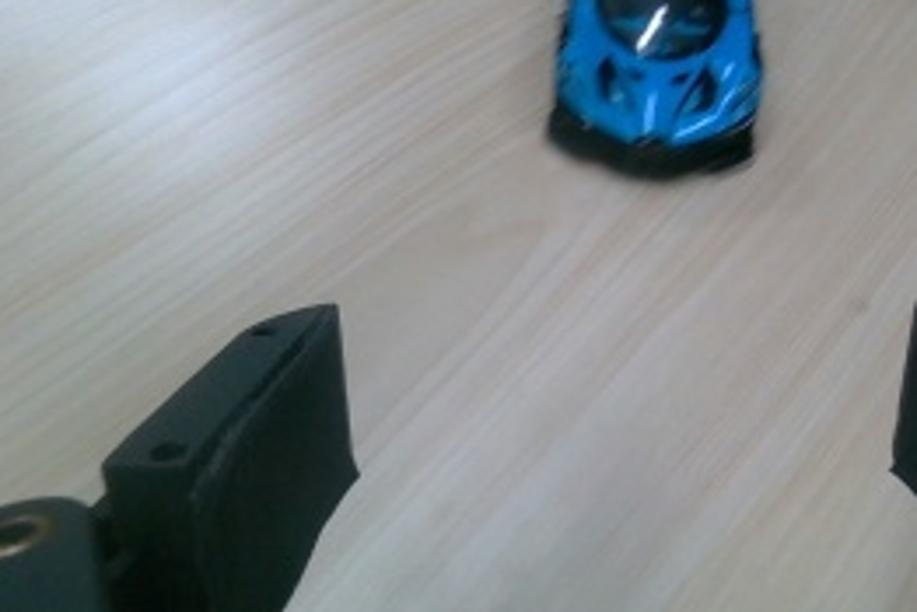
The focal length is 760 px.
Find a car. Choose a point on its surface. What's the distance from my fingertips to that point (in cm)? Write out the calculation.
Where the fingertips would meet: at (614, 351), depth ≈ 11.4 cm
Car: at (659, 40), depth ≈ 23.9 cm
Forward = object depth - fingertip depth = 23.9 - 11.4 = 12.5 cm
Right of the fingertips ≈ 2.5 cm
Down from the fingertips ≈ -9.0 cm
Straight-line distance = √(forward² + right² + down²) = √(12.5² + 2.5² + (-9.0)²) = 15.6 cm
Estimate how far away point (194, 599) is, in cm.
6.6
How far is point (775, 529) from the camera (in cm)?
17.7
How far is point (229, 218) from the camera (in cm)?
22.5
